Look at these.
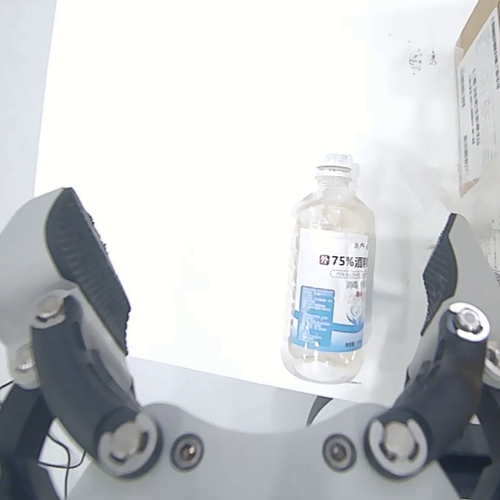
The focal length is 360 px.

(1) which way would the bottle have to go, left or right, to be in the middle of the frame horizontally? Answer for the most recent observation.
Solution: left
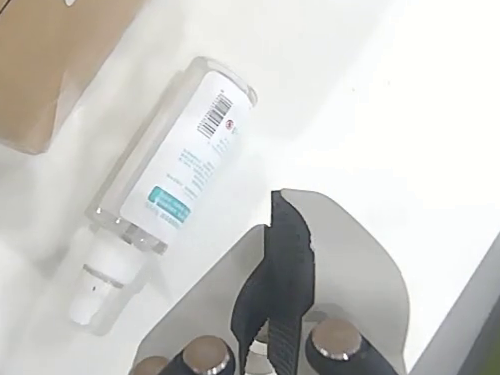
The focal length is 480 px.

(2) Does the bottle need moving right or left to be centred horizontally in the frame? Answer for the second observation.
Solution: right
